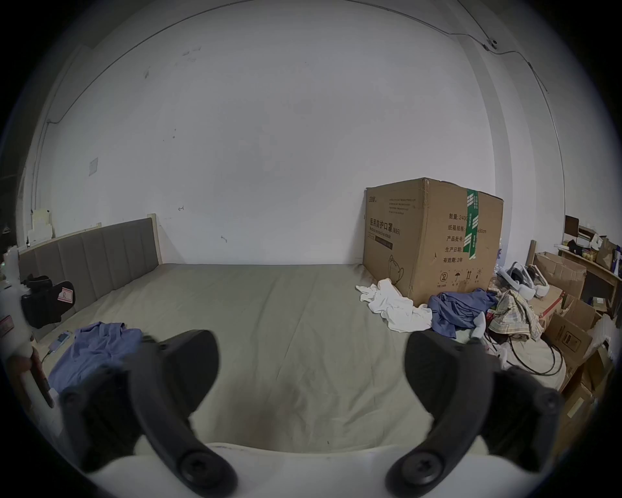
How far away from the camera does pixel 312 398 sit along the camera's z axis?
302mm

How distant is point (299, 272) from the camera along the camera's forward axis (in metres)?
1.034

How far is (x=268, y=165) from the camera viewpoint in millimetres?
1045

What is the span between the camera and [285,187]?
1.086m

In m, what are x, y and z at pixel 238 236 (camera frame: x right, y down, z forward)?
(-0.473, -0.086, 1.142)

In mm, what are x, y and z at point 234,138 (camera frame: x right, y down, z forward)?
(-492, -713, 984)

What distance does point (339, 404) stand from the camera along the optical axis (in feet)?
0.938

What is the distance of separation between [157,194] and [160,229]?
0.874 feet

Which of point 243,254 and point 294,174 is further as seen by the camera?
point 243,254

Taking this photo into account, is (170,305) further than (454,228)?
Yes

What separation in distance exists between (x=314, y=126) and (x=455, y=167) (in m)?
1.155

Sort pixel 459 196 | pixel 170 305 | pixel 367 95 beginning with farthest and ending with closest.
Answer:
pixel 367 95 > pixel 170 305 > pixel 459 196

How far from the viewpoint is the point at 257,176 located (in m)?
1.058

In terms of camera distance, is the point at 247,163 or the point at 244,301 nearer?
the point at 244,301

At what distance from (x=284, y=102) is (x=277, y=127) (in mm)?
197

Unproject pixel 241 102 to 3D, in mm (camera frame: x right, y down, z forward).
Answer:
(-466, -985, 916)

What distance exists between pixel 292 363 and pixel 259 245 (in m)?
0.869

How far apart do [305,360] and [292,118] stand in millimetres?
1250

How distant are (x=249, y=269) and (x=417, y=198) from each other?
95.1cm

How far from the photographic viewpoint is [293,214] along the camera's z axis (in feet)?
3.704

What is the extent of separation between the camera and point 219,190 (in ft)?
3.484

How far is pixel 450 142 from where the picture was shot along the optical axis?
1026 millimetres

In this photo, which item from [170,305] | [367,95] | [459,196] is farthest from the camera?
[367,95]
